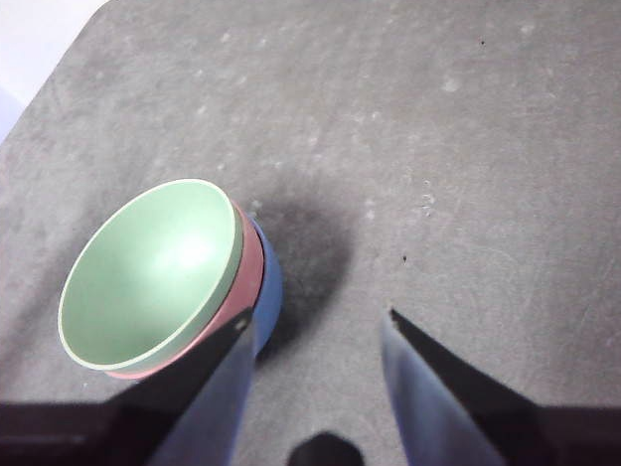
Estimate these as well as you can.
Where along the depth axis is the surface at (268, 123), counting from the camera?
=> 51.3cm
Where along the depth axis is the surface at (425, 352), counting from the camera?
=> 10.1cm
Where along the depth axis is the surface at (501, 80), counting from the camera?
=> 40.4cm
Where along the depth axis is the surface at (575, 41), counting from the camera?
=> 39.2cm
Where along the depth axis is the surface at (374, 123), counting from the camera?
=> 44.4cm
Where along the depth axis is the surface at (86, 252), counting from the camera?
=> 35.2cm
